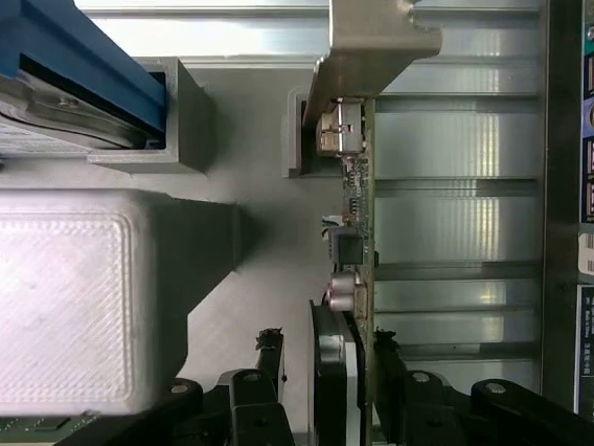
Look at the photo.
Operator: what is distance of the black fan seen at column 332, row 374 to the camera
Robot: Roughly 11.5 centimetres
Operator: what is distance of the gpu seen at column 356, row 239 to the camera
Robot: Roughly 11.6 centimetres
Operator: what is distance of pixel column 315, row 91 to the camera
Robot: Roughly 9.7 centimetres
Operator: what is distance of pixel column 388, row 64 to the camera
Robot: Roughly 7.6 centimetres
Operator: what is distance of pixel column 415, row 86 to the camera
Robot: Roughly 19.1 centimetres
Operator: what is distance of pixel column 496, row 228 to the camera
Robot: Roughly 19.2 centimetres
